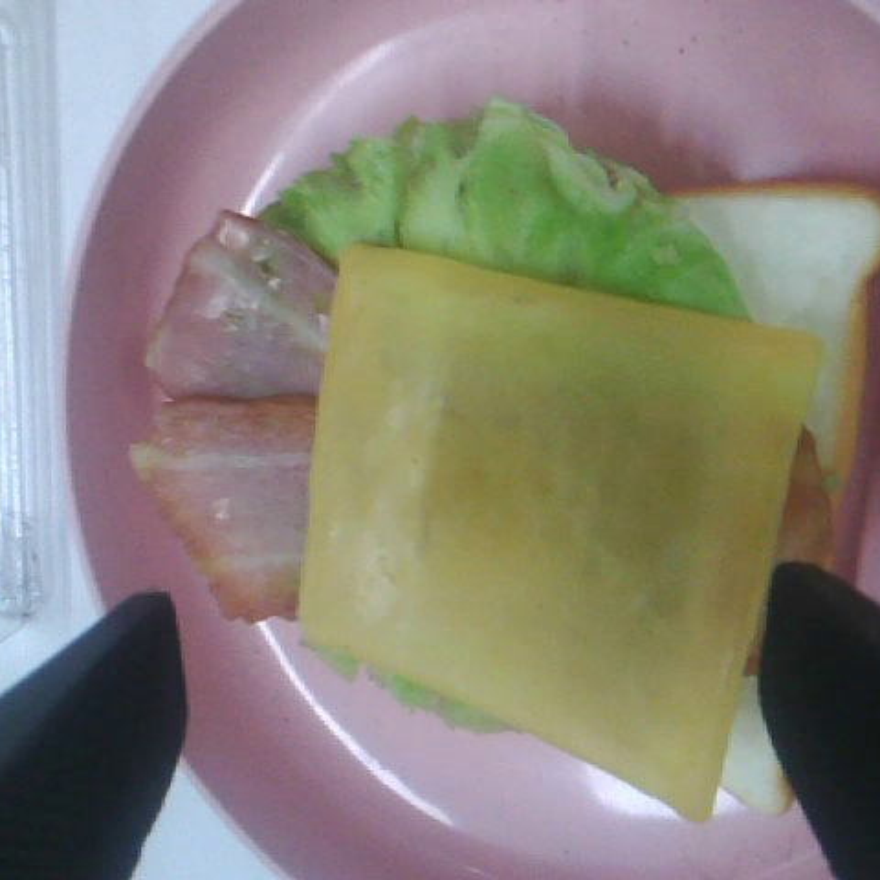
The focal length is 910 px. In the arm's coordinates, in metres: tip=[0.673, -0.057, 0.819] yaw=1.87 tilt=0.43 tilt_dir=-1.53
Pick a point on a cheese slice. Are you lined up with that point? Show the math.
Cheese slice: at (550, 462)
Spot straight below the gripper: (545, 537)
Error right in the picture ≈ 0.000 m
Error up in the picture ≈ 0.013 m
Picture right, in the arm's axes = (cos(yaw), sin(yaw)) = (cos(1.87), sin(1.87)) = (-0.295, 0.956)
Picture up, in the arm's axes = (-sin(yaw), cos(yaw)) = (-0.956, -0.295)
Move = error right × picture right + error up × picture up = 0.000 × (-0.295, 0.956) + 0.013 × (-0.956, -0.295) = (-0.012, -0.004) m
Target = tip + move = (0.673, -0.057) + (-0.012, -0.004) = (0.661, -0.061) m
Length of the move = √((-0.012)² + (-0.004)²) = 0.013 m
Lined up (within 0.02 m)? 0.013 < 0.02, so yes
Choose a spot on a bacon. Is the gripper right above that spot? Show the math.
Bacon: at (224, 462)
Spot straight below the gripper: (545, 537)
Error right in the picture ≈ -0.069 m
Error up in the picture ≈ 0.003 m
Picture right, in the arm's axes = (cos(yaw), sin(yaw)) = (cos(1.87), sin(1.87)) = (-0.295, 0.956)
Picture up, in the arm's axes = (-sin(yaw), cos(yaw)) = (-0.956, -0.295)
Move = error right × picture right + error up × picture up = -0.069 × (-0.295, 0.956) + 0.003 × (-0.956, -0.295) = (0.017, -0.067) m
Target = tip + move = (0.673, -0.057) + (0.017, -0.067) = (0.690, -0.124) m
Length of the move = √(0.017² + (-0.067)²) = 0.069 m
Lined up (within 0.02 m)? 0.069 ≥ 0.02, so no
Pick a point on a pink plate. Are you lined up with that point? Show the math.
Pink plate: at (701, 92)
Spot straight below the gripper: (545, 537)
Error right in the picture ≈ 0.014 m
Error up in the picture ≈ 0.074 m
Picture right, in the arm's axes = (cos(yaw), sin(yaw)) = (cos(1.87), sin(1.87)) = (-0.295, 0.956)
Picture up, in the arm's axes = (-sin(yaw), cos(yaw)) = (-0.956, -0.295)
Move = error right × picture right + error up × picture up = 0.014 × (-0.295, 0.956) + 0.074 × (-0.956, -0.295) = (-0.075, -0.008) m
Target = tip + move = (0.673, -0.057) + (-0.075, -0.008) = (0.598, -0.065) m
Length of the move = √((-0.075)² + (-0.008)²) = 0.075 m
Lined up (within 0.02 m)? 0.075 ≥ 0.02, so no
